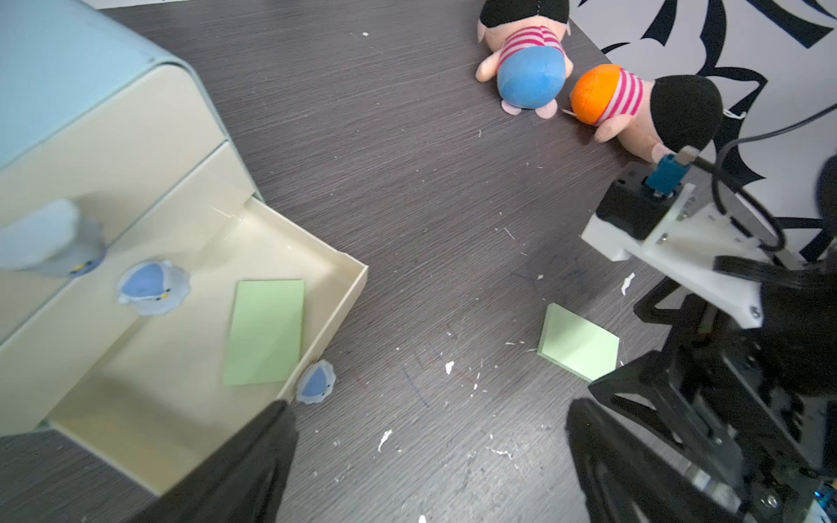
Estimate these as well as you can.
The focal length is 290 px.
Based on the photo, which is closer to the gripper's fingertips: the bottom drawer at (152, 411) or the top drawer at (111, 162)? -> the top drawer
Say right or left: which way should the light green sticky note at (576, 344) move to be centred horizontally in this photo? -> left
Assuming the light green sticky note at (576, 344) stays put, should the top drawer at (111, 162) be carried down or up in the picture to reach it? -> down
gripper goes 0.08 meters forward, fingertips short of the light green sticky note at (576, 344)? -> yes
